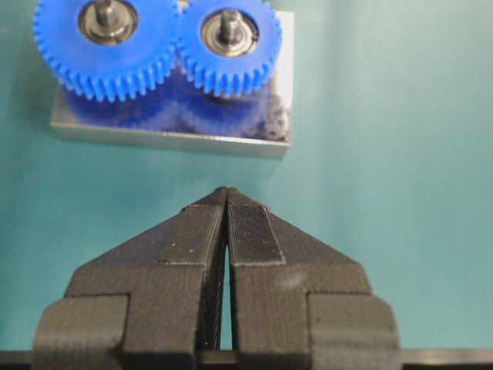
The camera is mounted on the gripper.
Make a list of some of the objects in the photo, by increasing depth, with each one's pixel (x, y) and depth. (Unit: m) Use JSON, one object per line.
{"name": "blue plastic gear", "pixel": [132, 66], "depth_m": 0.259}
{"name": "blue plastic gear", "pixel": [210, 72], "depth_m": 0.261}
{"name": "silver metal block", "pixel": [269, 135], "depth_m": 0.298}

